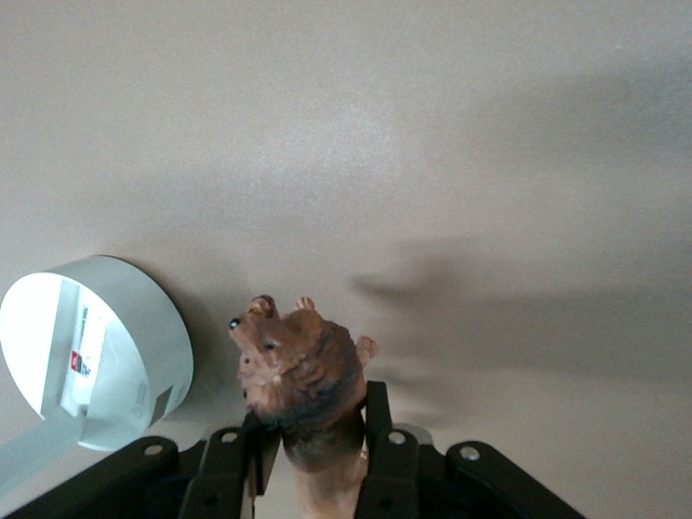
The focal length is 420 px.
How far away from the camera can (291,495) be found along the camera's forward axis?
0.880 feet

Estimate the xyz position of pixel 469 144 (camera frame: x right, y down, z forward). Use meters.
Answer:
(0.051, -0.051, 0.177)

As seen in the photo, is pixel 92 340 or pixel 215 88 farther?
pixel 92 340

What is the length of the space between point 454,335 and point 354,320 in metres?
0.051

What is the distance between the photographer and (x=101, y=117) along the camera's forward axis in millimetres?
234

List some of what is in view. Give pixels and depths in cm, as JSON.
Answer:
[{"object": "lion", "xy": [304, 378], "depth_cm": 11.3}]

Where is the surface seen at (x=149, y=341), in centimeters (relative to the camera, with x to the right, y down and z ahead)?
(-11.1, 4.3, 23.2)

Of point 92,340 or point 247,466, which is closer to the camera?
point 247,466

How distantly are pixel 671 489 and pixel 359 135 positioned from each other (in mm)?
214

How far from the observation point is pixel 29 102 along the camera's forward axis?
0.812 feet

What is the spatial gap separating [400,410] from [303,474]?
101mm

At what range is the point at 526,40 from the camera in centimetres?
16.0

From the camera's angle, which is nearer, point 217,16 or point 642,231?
point 642,231

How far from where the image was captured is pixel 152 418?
244mm

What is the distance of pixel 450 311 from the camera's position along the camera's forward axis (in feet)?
0.657

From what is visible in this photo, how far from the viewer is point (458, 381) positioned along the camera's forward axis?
0.208 meters

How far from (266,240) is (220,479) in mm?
143

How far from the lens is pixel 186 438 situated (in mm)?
286
